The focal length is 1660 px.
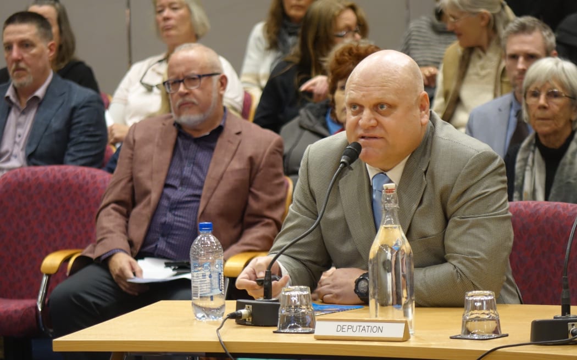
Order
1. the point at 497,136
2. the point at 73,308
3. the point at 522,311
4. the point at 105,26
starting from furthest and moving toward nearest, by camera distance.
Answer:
the point at 105,26 → the point at 497,136 → the point at 73,308 → the point at 522,311

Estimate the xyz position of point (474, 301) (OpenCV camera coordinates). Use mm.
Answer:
(372, 243, 3328)

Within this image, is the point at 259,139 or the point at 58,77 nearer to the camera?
the point at 259,139

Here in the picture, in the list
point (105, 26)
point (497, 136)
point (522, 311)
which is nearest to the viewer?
point (522, 311)

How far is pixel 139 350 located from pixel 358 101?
1.17 meters

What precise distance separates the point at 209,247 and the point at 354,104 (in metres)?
0.55

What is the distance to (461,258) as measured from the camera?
4.25 metres

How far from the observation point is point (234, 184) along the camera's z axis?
6730 millimetres

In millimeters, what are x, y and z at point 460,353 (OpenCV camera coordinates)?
(316, 318, 3053)

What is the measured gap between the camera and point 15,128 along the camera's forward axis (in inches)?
343

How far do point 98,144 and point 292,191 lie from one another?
71.8 inches

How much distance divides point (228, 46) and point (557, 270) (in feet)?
25.3

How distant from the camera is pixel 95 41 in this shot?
506 inches

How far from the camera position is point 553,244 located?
506 cm

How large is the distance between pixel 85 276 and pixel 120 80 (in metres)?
6.40

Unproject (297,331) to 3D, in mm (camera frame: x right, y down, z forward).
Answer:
(18, 322, 3521)

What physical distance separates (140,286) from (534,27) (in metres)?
2.61

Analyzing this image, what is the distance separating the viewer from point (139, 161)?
23.0 feet

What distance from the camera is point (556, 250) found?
5.04 m

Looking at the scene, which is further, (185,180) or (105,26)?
(105,26)

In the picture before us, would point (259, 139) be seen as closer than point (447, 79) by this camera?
Yes

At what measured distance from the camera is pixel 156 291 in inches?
254

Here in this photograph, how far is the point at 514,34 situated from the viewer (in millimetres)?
8008
